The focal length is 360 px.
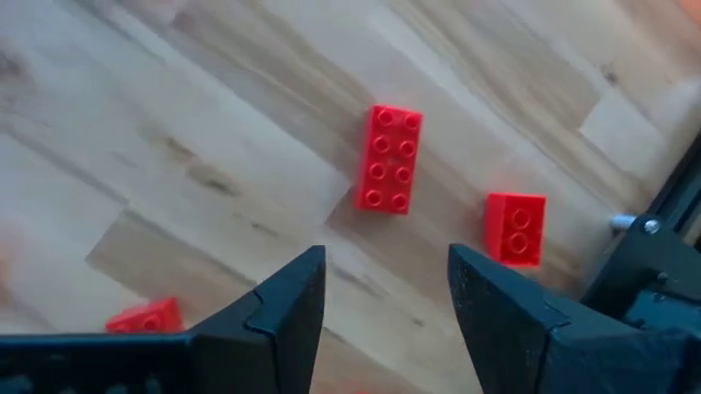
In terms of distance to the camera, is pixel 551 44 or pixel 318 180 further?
pixel 551 44

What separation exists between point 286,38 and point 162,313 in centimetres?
18.0

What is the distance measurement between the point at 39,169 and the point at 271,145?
12.9 cm

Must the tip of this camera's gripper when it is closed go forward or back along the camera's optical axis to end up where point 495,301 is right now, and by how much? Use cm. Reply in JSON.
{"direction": "back", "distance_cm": 3.3}

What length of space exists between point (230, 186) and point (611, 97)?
28.8 centimetres

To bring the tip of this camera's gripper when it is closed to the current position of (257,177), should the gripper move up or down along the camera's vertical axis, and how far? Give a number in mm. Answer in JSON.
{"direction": "up", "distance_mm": 30}

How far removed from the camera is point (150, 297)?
0.706ft

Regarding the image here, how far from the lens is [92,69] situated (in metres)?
0.20

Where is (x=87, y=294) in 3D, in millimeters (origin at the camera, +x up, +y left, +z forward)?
(-58, 160, 208)

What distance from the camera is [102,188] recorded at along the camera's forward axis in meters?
0.21

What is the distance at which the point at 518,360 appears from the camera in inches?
2.71

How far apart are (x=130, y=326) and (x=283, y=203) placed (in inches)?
4.33

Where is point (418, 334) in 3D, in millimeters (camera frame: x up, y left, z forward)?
(-98, -44, 252)

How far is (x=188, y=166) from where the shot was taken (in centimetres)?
21.5

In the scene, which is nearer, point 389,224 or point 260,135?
point 260,135

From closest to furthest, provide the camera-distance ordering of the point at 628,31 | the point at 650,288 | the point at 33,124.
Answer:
the point at 33,124, the point at 650,288, the point at 628,31

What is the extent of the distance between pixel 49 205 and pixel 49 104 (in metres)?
0.06

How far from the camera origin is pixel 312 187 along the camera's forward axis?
23.1 centimetres

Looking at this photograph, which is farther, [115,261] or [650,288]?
[650,288]

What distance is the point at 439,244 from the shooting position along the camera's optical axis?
0.823ft

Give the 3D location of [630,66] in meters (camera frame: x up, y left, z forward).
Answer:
(0.101, -0.212, 0.273)

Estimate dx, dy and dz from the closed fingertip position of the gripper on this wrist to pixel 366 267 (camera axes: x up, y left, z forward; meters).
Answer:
(-0.029, 0.004, 0.132)

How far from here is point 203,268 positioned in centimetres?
22.0

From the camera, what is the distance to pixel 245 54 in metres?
0.22

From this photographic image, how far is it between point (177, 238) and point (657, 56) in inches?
14.84

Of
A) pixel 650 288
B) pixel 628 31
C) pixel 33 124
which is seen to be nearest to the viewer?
pixel 33 124

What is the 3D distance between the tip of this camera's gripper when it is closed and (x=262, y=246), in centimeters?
13.8
